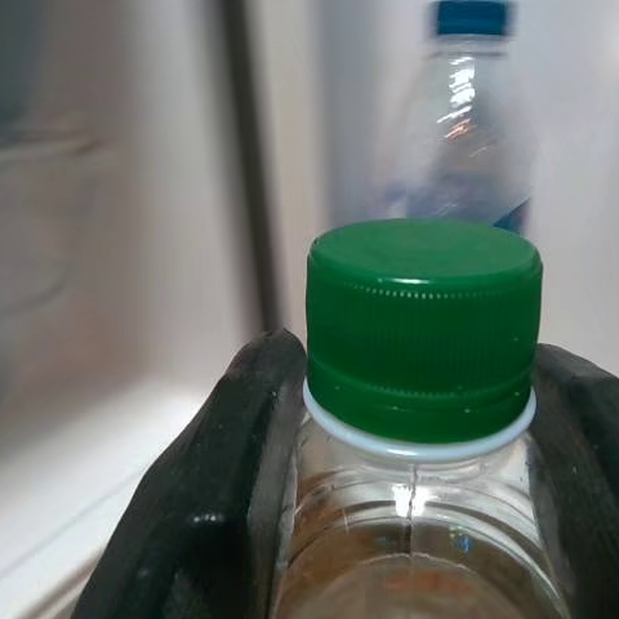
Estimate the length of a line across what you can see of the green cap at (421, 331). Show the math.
Actual size ~ 3.0 cm
Edge pixels: (308, 331), (537, 331)
Apparent size = 537 - 308 = 229 px
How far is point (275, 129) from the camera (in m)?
0.241
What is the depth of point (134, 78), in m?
0.271
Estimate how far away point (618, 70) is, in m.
0.205
